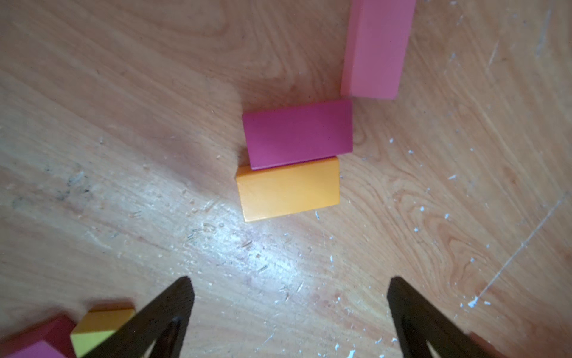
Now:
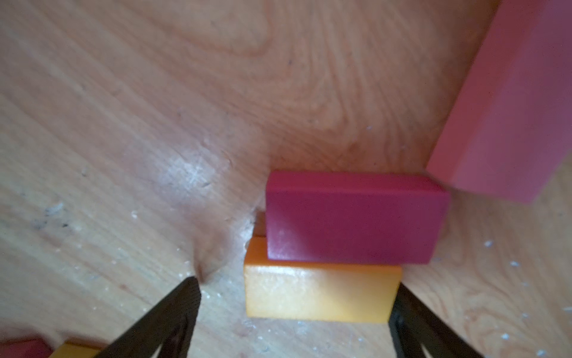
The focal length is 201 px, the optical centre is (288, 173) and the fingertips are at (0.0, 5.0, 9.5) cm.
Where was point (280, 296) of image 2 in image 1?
[265, 198]
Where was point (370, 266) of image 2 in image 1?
[319, 162]
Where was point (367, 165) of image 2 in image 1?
[304, 98]
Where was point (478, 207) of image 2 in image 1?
[378, 116]
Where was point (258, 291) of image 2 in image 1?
[250, 199]
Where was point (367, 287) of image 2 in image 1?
[320, 177]
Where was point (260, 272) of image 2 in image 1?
[248, 183]
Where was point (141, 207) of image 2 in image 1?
[150, 161]
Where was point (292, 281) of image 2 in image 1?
[272, 184]
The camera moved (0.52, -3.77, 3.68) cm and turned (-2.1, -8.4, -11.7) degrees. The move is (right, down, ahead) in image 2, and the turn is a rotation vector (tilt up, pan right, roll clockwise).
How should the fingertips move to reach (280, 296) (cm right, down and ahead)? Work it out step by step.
Match in image 1: (265, 198)
Lens distortion: small
Corrected for the turn = (265, 198) rotated by (2.1, 8.4, 11.7) degrees = (291, 188)
Disparity in y = 188 - 296 = -108 px
Pixels from centre = 188 - 173 = 15 px
Depth = (focal length · move down - pixels from centre · move ahead) / disparity = (201 · (-3.77) - 15 · 3.68) / (-108) = (-757.77 - 55.2) / (-108) = -812.97 / (-108) = 7.5 cm
Right of the camera ≈ -0.3 cm
Down from the camera ≈ 4.3 cm
Offset = (right, down, depth) - fingertips = (-0.3, 4.3, 7.5) - (0.0, 5.0, 9.5) = (-0.3, -0.7, -2.0) cm
Would the fingertips close on that exact spot? maybe
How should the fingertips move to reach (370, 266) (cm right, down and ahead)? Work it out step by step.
Match in image 1: (319, 162)
Lens distortion: small
Corrected for the turn = (319, 162) rotated by (2.1, 8.4, 11.7) degrees = (352, 164)
Disparity in y = 164 - 266 = -102 px
Pixels from centre = 164 - 173 = -9 px
Depth = (focal length · move down - pixels from centre · move ahead) / disparity = (201 · (-3.77) - (-9) · 3.68) / (-102) = (-757.77 - (-33.12)) / (-102) = -724.65 / (-102) = 7.1 cm
Right of the camera ≈ 2.9 cm
Down from the camera ≈ 3.1 cm
Offset = (right, down, depth) - fingertips = (2.9, 3.1, 7.1) - (0.0, 5.0, 9.5) = (2.9, -1.9, -2.4) cm
Would the fingertips close on that exact spot? no
